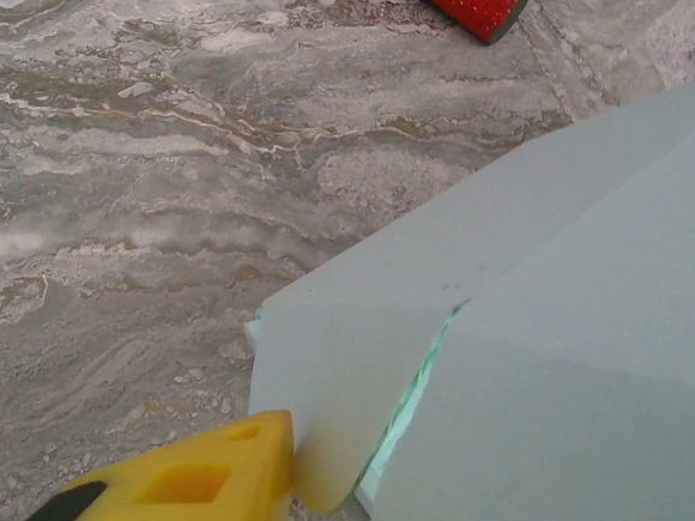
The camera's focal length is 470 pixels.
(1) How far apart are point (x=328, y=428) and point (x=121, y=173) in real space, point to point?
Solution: It's about 0.170 metres.
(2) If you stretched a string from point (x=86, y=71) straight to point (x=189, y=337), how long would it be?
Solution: It's about 0.150 metres.
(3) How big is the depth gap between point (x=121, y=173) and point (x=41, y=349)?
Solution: That's about 0.038 metres.
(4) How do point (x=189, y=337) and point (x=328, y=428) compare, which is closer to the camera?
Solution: Point (x=328, y=428) sits closer.
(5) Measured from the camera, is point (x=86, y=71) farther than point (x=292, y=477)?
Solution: yes
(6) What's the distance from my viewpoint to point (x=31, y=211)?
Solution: I'd estimate 0.197 metres.
